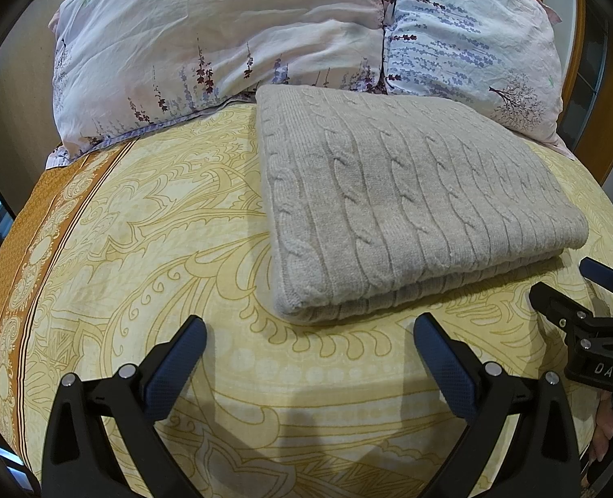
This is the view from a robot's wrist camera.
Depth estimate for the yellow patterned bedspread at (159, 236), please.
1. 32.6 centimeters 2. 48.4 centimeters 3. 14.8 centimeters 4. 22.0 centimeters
3
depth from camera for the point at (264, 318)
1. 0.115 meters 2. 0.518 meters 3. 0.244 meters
1
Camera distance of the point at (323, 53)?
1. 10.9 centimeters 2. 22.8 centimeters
2
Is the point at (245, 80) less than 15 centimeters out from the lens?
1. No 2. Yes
1
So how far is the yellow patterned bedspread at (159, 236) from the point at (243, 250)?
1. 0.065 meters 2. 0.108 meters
1
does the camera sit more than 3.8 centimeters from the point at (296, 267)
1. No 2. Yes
2
